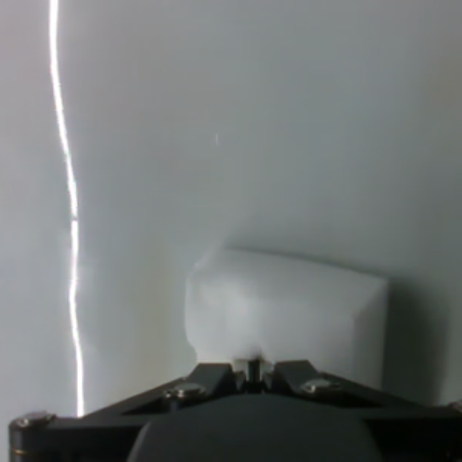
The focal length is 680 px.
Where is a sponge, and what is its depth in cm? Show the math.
Position in the image: (278, 309)
Endpoints: (186, 301), (383, 330)
Size in the image = √((383 - 186)² + (330 - 301)²) = 199 px
Physical size ≈ 7.4 cm
Distance = focal length × physical size / size in the image = 680 × 7.4 / 199 = 25.3 cm
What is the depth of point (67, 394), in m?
0.30
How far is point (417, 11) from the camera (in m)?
0.23
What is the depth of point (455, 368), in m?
0.24
